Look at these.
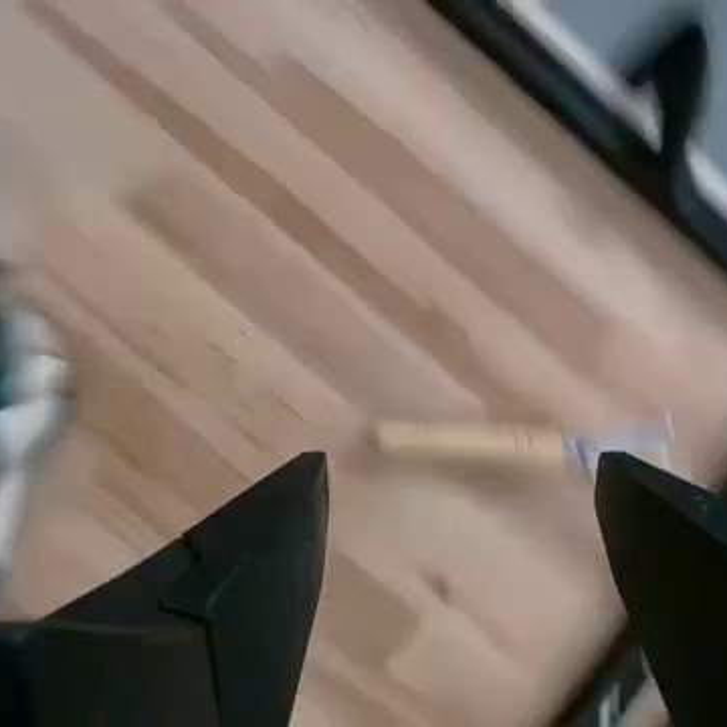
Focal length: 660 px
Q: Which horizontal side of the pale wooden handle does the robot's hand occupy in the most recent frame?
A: left
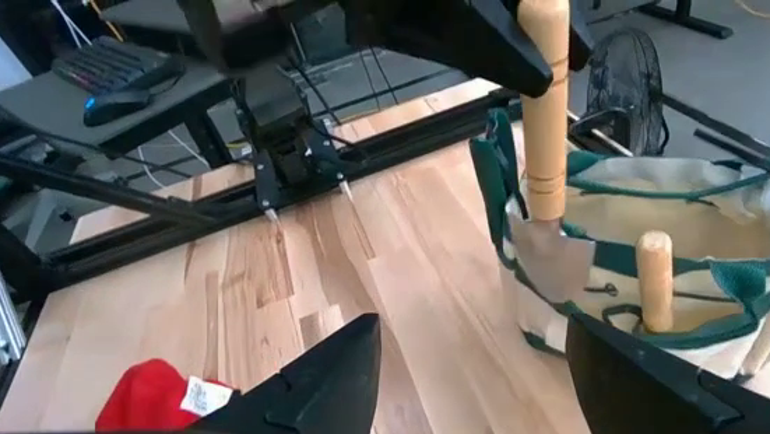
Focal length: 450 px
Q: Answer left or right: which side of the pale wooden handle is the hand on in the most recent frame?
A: left
